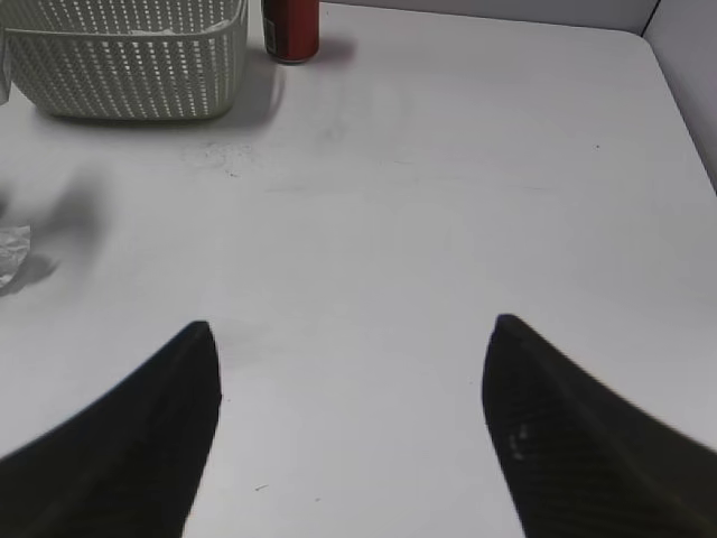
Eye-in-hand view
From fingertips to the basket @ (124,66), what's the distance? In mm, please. 387
